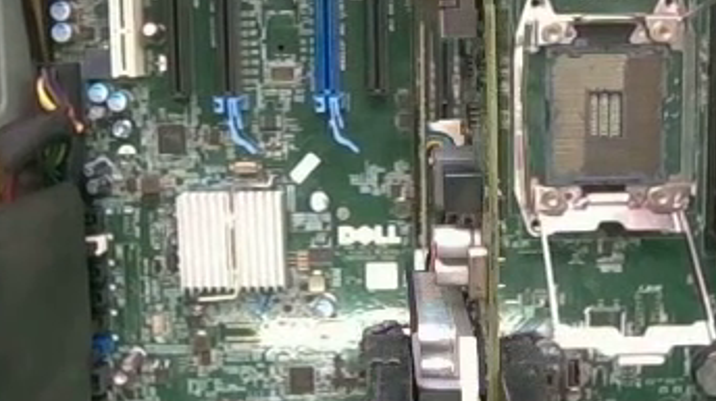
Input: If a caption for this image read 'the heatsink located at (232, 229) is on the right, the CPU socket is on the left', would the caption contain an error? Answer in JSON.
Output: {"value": "yes"}
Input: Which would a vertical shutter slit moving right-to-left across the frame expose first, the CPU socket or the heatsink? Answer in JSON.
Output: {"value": "the CPU socket"}
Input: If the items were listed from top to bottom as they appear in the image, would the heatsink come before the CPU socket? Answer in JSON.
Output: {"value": "no"}
